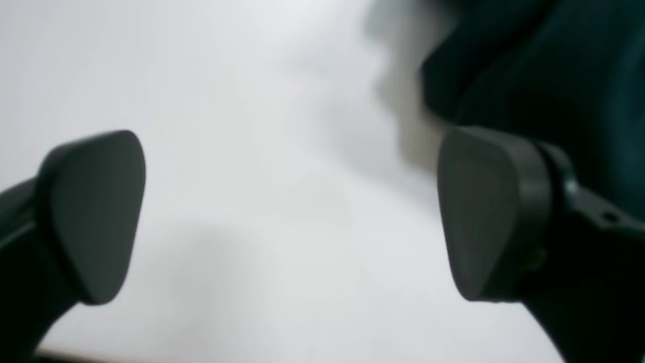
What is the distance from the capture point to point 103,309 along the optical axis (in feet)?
0.668

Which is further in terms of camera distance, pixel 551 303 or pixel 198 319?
pixel 198 319

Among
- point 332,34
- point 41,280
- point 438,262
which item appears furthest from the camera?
point 332,34

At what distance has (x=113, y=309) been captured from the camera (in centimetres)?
20.2

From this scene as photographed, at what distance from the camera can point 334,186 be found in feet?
0.682

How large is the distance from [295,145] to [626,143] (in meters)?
0.151

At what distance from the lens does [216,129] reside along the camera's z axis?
0.240 metres

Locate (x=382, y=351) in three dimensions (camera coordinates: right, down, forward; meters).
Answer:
(0.025, 0.071, 0.170)

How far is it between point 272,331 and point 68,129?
0.200 metres

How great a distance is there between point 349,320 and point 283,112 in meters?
0.122

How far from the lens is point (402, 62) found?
23.4 cm

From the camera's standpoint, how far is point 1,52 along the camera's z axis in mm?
319

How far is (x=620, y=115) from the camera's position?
0.176 m

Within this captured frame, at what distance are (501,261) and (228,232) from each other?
0.512ft

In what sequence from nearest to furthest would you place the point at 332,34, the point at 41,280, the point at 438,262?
the point at 41,280, the point at 438,262, the point at 332,34

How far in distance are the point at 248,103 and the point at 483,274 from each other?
19.2cm

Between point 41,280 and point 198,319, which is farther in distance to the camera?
point 198,319

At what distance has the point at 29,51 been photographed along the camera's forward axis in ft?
1.027

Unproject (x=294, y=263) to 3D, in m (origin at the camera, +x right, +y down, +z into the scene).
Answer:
(-0.014, 0.039, 0.194)

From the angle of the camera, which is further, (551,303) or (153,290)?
(153,290)

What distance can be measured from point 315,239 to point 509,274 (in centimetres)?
12.6

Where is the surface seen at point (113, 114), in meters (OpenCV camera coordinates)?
(-0.140, -0.045, 0.263)

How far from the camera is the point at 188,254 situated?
207 millimetres
